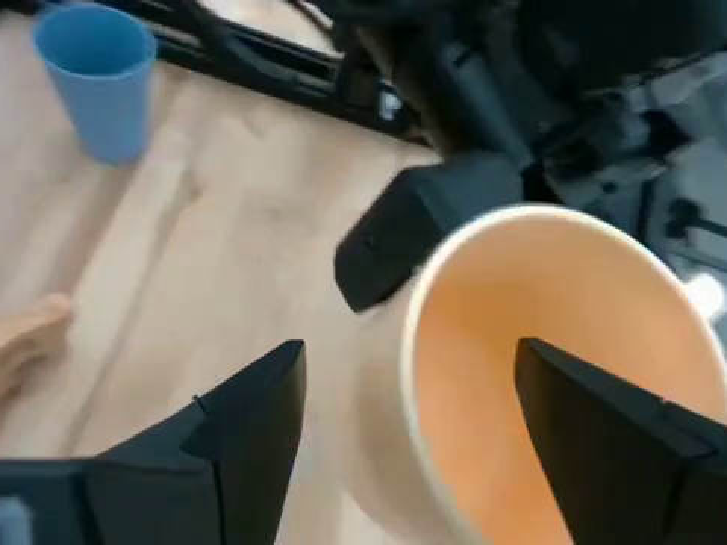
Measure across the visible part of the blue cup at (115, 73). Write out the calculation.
True size ≈ 7.6 cm
Opposite edges: (62, 99), (155, 55)
Size in the image = √((155 - 62)² + (99 - 55)²) = 103 px
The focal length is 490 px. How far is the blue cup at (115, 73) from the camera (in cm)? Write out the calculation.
Depth = focal length · true size / size in the image = 490 · 7.6 / 103 = 36.2 cm
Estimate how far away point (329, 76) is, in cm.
54.0
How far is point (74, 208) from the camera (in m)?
0.402
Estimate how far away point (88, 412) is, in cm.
33.4
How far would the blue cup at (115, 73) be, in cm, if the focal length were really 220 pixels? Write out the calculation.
Depth = focal length · true size / size in the image = 220 · 7.6 / 103 = 16.2 cm
